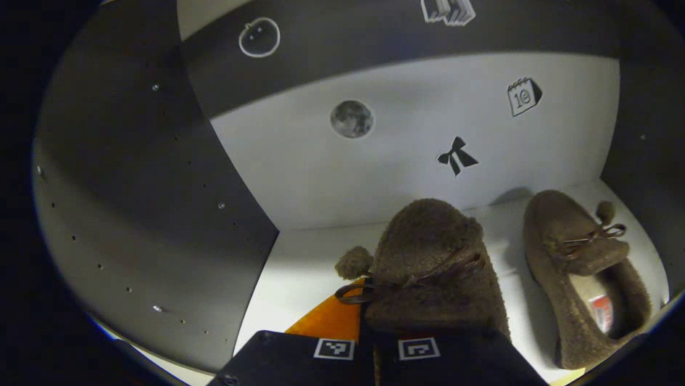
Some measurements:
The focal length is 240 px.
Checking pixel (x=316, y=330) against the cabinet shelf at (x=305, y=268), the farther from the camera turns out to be the cabinet shelf at (x=305, y=268).
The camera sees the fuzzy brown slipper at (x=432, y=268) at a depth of 10.3cm.
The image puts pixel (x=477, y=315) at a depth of 7.5cm.
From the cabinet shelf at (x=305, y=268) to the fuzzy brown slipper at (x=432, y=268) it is 19.9cm.
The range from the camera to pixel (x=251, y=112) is 21.3cm.
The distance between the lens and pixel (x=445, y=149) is 20.9cm.
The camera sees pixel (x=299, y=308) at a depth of 22.4cm.
